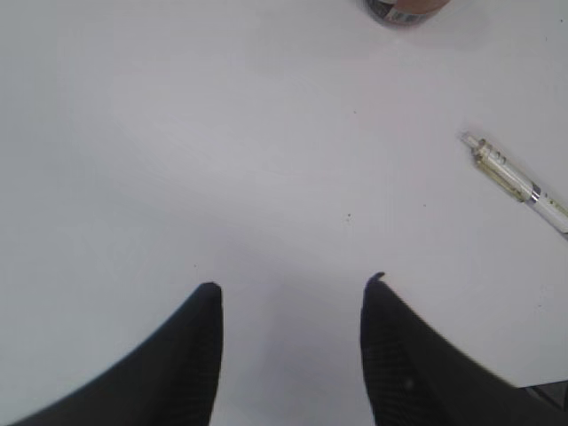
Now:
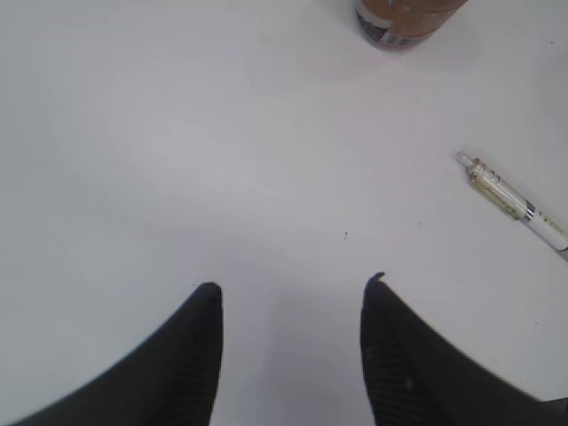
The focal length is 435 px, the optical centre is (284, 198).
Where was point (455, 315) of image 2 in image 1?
[458, 297]
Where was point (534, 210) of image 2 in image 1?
[540, 192]
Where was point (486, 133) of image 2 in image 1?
[493, 113]
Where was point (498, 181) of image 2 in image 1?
[504, 162]
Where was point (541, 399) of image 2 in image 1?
[543, 382]
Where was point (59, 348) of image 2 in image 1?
[59, 328]
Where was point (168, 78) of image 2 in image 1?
[167, 55]
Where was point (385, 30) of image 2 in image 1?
[391, 6]
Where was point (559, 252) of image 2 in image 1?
[563, 234]
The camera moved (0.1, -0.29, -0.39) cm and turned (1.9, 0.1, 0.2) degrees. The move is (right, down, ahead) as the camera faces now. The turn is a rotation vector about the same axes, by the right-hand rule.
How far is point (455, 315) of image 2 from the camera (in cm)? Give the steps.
Match in image 1: (458, 297)
Lens distortion: small
With the camera's turn undone = (458, 297) rotated by (-1.9, -0.1, -0.2) degrees = (459, 312)
Parallax in x = 459 - 455 = 4 px, too small to triangulate
Depth ≈ 28.9 cm
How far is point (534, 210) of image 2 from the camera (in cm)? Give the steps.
Match in image 1: (540, 192)
Lens distortion: small
With the camera's turn undone = (540, 192) rotated by (-1.9, -0.1, -0.2) degrees = (539, 206)
Parallax in x = 539 - 534 = 5 px, too small to triangulate
Depth ≈ 28.8 cm
